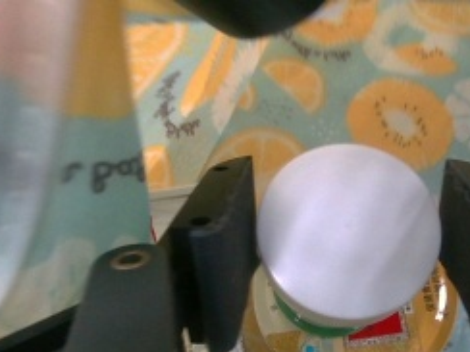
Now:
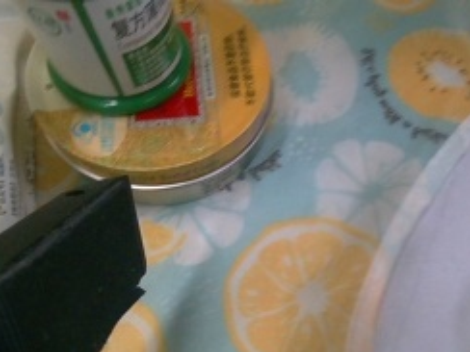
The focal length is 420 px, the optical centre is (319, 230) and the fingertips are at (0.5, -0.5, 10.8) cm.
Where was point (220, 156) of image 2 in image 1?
out of view
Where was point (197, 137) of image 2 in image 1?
out of view
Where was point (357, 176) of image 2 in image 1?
out of view
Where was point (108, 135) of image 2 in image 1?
out of view
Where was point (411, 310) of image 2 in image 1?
out of view
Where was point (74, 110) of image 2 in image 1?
[298, 332]
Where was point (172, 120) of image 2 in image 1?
[380, 338]
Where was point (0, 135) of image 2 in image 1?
out of view
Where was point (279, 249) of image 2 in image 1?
out of view
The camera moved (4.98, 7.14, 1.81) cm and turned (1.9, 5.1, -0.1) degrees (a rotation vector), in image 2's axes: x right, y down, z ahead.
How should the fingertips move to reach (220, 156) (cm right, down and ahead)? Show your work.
Match in image 1: out of view, so can't triangulate
Depth by eye ≈ 12.1 cm
Right of the camera = (x − centre x) × depth / focal length = (220 − 319) × 12.1 / 420 = -2.9 cm
Down from the camera = (y − centre y) × depth / focal length = (156 − 230) × 12.1 / 420 = -2.1 cm
From the fingertips = (right, down, depth) − fingertips = (-2.9, -2.1, 12.1) − (0.5, -0.5, 10.8) = (-3.4, -1.6, 1.3) cm
Would the fingertips close on that exact spot? no
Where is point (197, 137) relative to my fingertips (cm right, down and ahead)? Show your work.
Match in image 1: out of view, so can't triangulate
Depth by eye ≈ 11.8 cm
Right of the camera = (x − centre x) × depth / focal length = (197 − 319) × 11.8 / 420 = -3.4 cm
Down from the camera = (y − centre y) × depth / focal length = (137 − 230) × 11.8 / 420 = -2.6 cm
From the fingertips = (right, down, depth) − fingertips = (-3.4, -2.6, 11.8) − (0.5, -0.5, 10.8) = (-3.9, -2.1, 1.0) cm
Would the fingertips close on that exact spot? no
